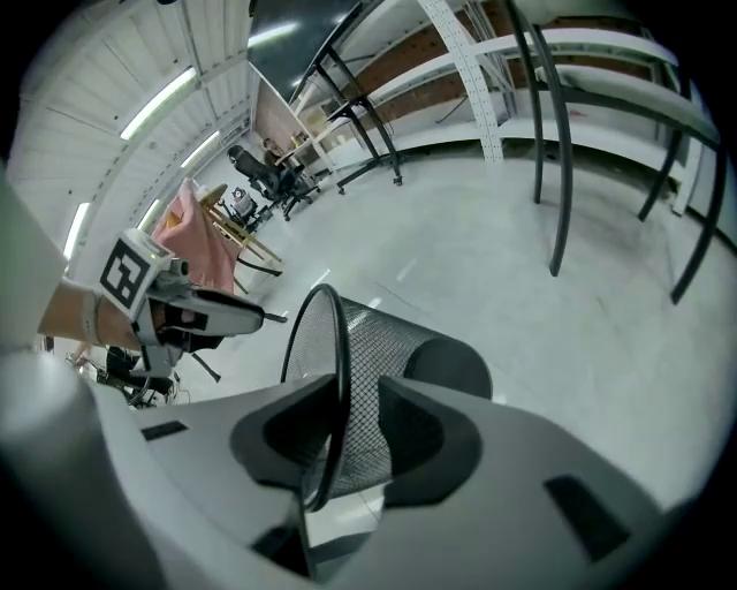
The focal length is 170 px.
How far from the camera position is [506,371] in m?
0.27

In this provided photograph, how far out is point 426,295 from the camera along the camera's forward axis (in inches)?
18.32

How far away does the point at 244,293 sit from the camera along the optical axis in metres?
1.31

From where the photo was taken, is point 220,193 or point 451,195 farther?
point 220,193

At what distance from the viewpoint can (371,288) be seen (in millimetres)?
593

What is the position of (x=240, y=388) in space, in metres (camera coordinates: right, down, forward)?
(-0.525, 0.423, 0.617)

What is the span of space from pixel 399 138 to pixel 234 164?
6.088ft

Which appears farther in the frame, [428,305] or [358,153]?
[358,153]

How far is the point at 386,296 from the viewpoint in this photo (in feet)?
1.76

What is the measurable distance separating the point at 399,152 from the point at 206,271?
1496mm

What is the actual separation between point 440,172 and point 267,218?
4166mm

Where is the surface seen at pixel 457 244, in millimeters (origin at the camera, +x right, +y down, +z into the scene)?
(316, -155, 506)

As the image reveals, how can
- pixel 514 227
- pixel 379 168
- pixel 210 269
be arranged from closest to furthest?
pixel 514 227 < pixel 210 269 < pixel 379 168

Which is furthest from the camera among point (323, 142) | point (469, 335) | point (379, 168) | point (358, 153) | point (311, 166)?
point (311, 166)

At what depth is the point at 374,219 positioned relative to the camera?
2.894 ft

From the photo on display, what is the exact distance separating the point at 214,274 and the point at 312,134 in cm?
222.2

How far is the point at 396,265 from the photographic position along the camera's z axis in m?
0.59

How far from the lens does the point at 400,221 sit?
74.8 cm

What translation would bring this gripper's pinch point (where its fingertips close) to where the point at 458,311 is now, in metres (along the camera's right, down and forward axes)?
(0.250, -0.007, 0.284)

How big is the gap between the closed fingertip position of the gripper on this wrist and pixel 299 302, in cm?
72.1

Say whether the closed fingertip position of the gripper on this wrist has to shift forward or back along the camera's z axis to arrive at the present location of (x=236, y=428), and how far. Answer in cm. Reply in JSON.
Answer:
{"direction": "back", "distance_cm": 5.9}

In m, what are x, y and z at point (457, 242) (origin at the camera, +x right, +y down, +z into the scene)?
(0.320, -0.164, 0.510)

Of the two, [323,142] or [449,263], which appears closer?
[449,263]

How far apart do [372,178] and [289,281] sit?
118.3cm

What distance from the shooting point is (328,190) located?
1964mm

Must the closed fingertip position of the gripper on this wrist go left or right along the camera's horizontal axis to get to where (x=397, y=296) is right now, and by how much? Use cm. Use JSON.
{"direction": "right", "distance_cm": 12.2}

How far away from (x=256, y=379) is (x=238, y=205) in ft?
16.67
